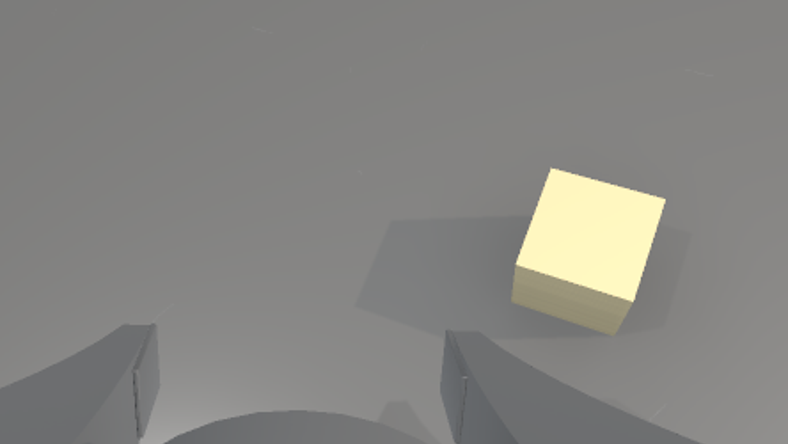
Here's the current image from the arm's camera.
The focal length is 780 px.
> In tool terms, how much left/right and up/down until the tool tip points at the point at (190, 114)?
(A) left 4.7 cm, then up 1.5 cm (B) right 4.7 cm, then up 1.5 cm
A
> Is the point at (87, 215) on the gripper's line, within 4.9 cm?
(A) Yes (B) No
B
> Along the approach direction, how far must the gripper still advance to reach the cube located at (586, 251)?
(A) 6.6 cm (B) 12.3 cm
A
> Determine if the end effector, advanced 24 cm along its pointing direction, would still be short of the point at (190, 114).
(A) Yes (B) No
B
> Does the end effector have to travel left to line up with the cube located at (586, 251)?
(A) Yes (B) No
B
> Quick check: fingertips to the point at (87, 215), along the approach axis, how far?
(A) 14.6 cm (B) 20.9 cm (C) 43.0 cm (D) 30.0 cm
A
